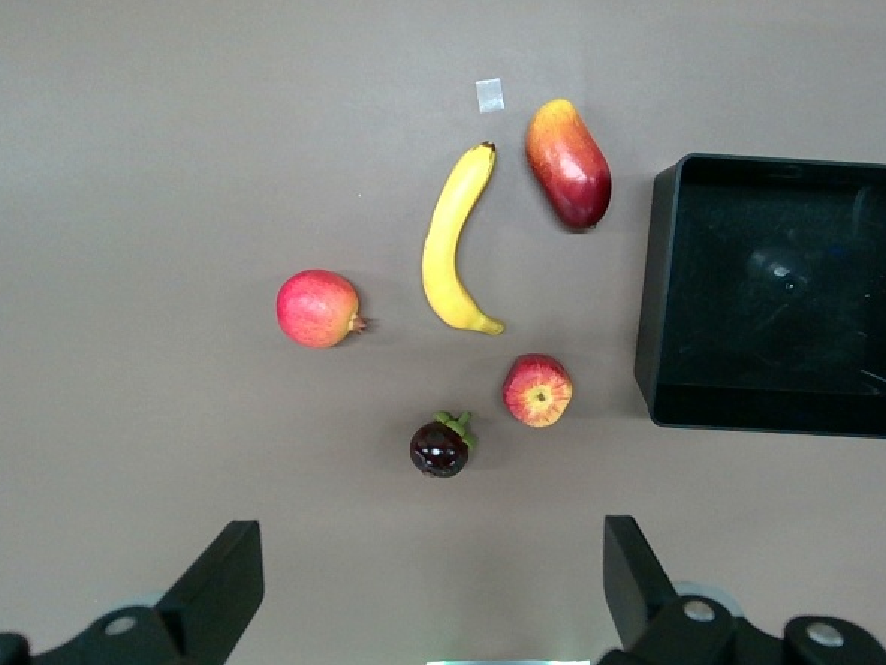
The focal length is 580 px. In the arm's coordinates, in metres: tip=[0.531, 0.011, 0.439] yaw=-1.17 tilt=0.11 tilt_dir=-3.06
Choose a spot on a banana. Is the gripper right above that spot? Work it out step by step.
Banana: at (454, 304)
Where the gripper would land: (478, 287)
Offset right in the image ≈ -0.024 m
Offset up in the image ≈ -0.013 m
Image right, in the arm's axes = (cos(yaw), sin(yaw)) = (cos(-1.17), sin(-1.17)) = (0.390, -0.921)
Image up, in the arm's axes = (-sin(yaw), cos(yaw)) = (0.921, 0.390)
Move = offset right × image right + offset up × image up = -0.024 × (0.390, -0.921) + (-0.013) × (0.921, 0.390) = (-0.021, 0.017) m
Goal = tip + move = (0.531, 0.011) + (-0.021, 0.017) = (0.510, 0.028) m
Distance to move = √((-0.021)² + 0.017²) = 0.027 m
Lined up (within 0.02 m)? 0.027 ≥ 0.02, so no
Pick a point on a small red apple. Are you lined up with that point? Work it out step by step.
Small red apple: at (536, 391)
Where the gripper would land: (478, 287)
Offset right in the image ≈ 0.056 m
Offset up in the image ≈ -0.092 m
Image right, in the arm's axes = (cos(yaw), sin(yaw)) = (cos(-1.17), sin(-1.17)) = (0.390, -0.921)
Image up, in the arm's axes = (-sin(yaw), cos(yaw)) = (0.921, 0.390)
Move = offset right × image right + offset up × image up = 0.056 × (0.390, -0.921) + (-0.092) × (0.921, 0.390) = (-0.063, -0.087) m
Goal = tip + move = (0.531, 0.011) + (-0.063, -0.087) = (0.468, -0.076) m
Distance to move = √((-0.063)² + (-0.087)²) = 0.107 m
Lined up (within 0.02 m)? 0.107 ≥ 0.02, so no
